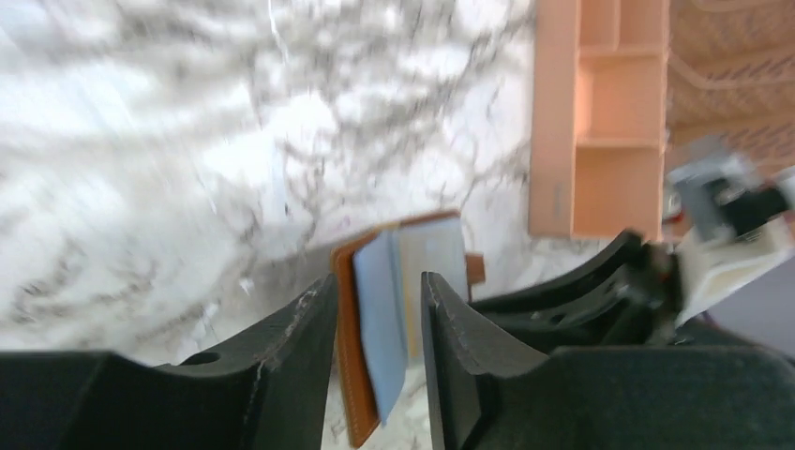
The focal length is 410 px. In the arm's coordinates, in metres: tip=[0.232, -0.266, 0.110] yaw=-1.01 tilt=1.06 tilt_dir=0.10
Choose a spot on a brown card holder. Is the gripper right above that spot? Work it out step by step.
Brown card holder: pixel (354, 379)
Where the gripper would land: (277, 267)
Error right in the picture ≈ 0.021 m
Error up in the picture ≈ -0.053 m
Picture right, in the arm's axes = (cos(yaw), sin(yaw)) = (cos(-1.01), sin(-1.01)) = (0.532, -0.847)
Picture up, in the arm's axes = (-sin(yaw), cos(yaw)) = (0.847, 0.532)
Move = error right × picture right + error up × picture up = 0.021 × (0.532, -0.847) + (-0.053) × (0.847, 0.532) = (-0.034, -0.046) m
Goal = tip + move = (0.232, -0.266) + (-0.034, -0.046) = (0.198, -0.312) m
Length of the move = √((-0.034)² + (-0.046)²) = 0.057 m
Lined up (within 0.02 m)? 0.057 ≥ 0.02, so no
